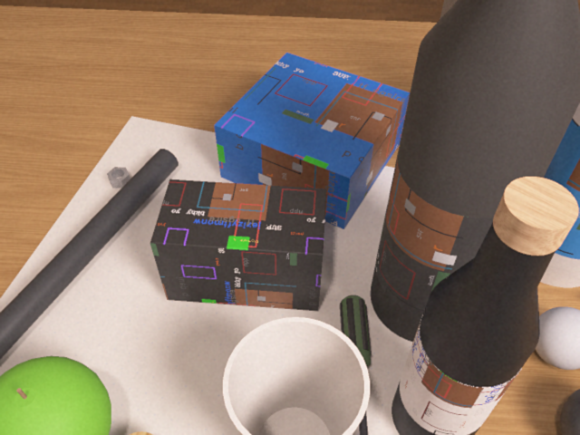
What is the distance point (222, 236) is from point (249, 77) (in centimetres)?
31.8

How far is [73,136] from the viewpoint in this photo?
0.61m

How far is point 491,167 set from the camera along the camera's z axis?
0.30 meters

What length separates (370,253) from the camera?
1.667ft

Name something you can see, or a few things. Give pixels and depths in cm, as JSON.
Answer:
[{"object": "nut", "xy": [117, 174], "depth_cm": 56.5}, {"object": "bottle", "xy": [484, 316], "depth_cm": 27.5}]

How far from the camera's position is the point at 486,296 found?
271 millimetres

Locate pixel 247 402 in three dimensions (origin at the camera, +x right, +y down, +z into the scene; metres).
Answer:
(-0.027, 0.119, 0.364)

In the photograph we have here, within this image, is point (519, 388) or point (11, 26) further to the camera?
point (11, 26)

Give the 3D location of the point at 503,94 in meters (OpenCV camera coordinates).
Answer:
(0.102, -0.059, 0.271)

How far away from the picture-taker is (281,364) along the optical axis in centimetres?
37.2

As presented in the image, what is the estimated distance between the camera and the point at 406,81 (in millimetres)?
676

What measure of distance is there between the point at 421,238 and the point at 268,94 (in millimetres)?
248

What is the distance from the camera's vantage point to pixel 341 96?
21.39 inches

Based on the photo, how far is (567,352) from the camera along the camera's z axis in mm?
409

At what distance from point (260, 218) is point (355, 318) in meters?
0.11

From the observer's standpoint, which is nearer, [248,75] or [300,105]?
[300,105]

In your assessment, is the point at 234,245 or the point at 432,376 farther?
the point at 234,245

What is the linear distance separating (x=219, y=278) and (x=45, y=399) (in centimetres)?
15.0
